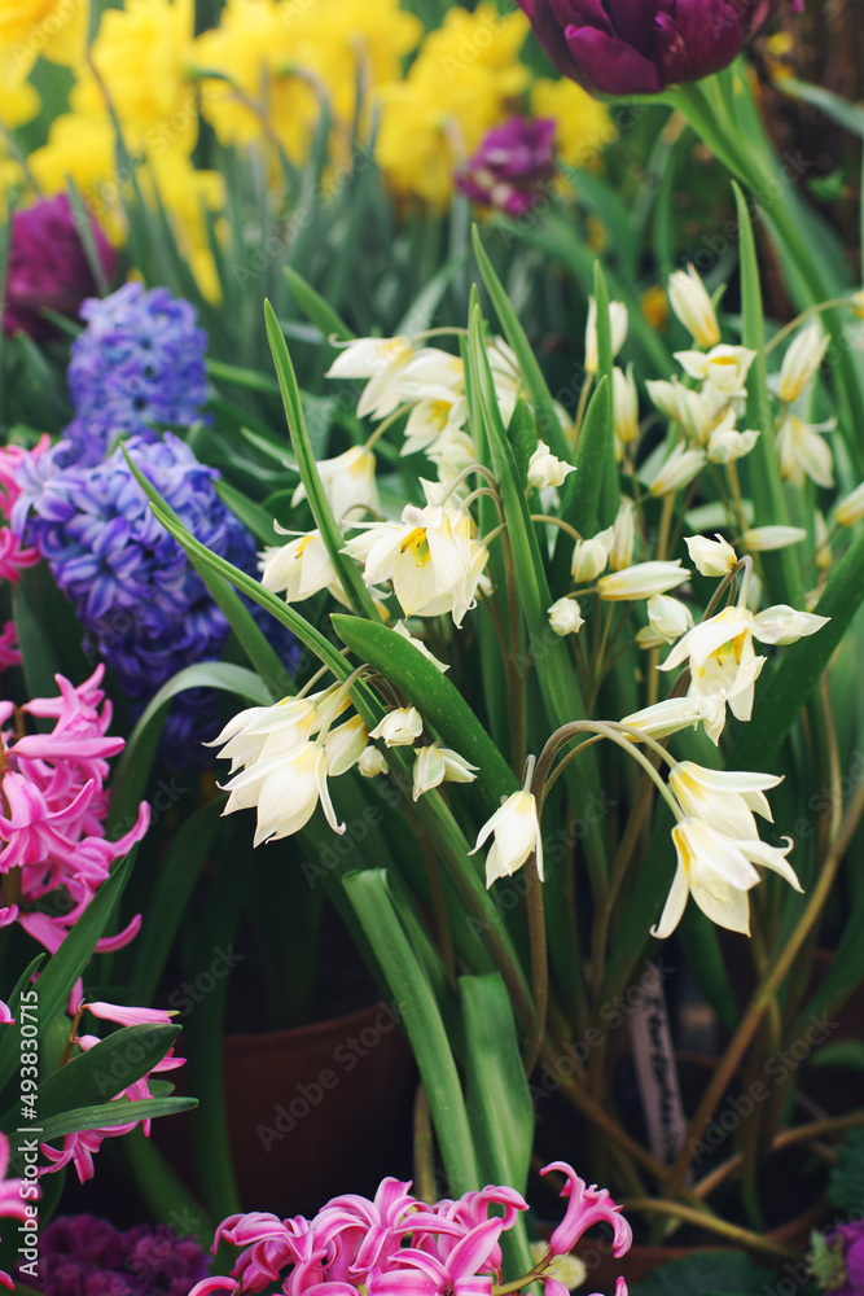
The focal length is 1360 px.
I'm wondering how far the curved flower stem @ (711, 1225) is from the pink hyacinth @ (135, 1091). (Unit: cm)
21.3 cm
How far should the jaws open to grab the cream colored flower @ (718, 875)? (Unit: cm)
4.2 cm
Is it the cream colored flower @ (718, 875) or the curved flower stem @ (711, 1225) that's farther from the camera?
the curved flower stem
